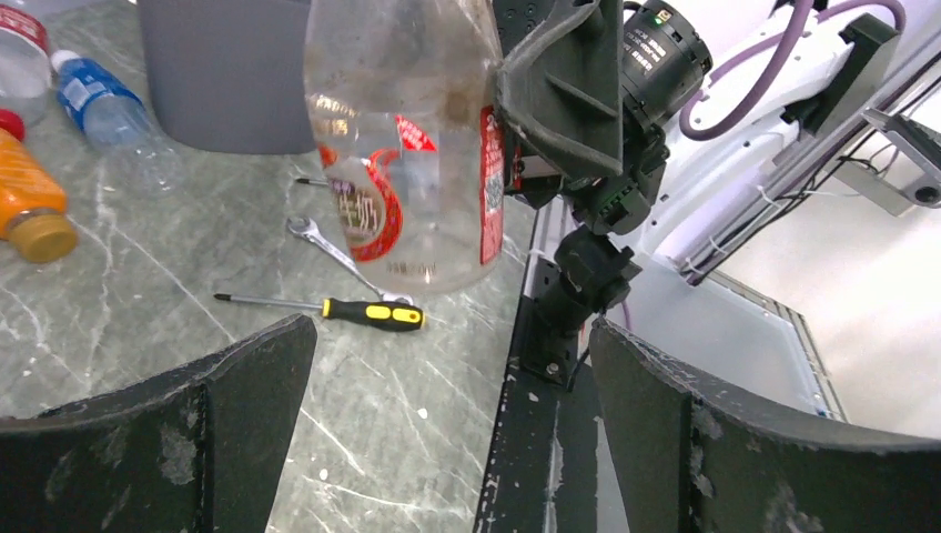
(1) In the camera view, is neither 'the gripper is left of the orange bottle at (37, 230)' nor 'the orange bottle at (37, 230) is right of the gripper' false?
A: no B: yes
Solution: A
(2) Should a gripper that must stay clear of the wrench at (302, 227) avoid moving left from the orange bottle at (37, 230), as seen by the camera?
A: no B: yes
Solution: A
